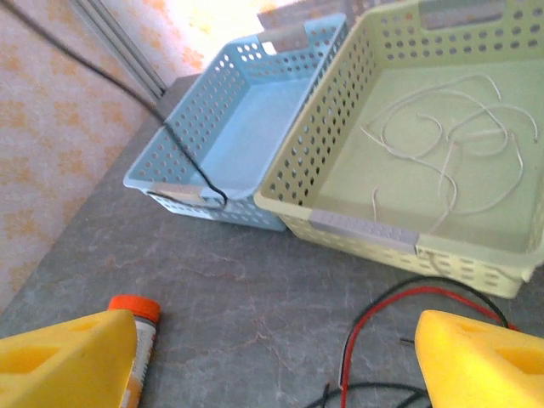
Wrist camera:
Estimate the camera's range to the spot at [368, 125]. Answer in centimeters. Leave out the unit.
39.7

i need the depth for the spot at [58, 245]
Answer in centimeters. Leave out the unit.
54.7

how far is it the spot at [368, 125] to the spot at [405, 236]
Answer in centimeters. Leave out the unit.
21.9

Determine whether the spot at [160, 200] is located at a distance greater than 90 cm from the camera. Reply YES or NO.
NO.

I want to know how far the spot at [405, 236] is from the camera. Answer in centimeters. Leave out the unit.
21.2

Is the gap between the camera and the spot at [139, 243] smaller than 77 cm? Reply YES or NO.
YES.

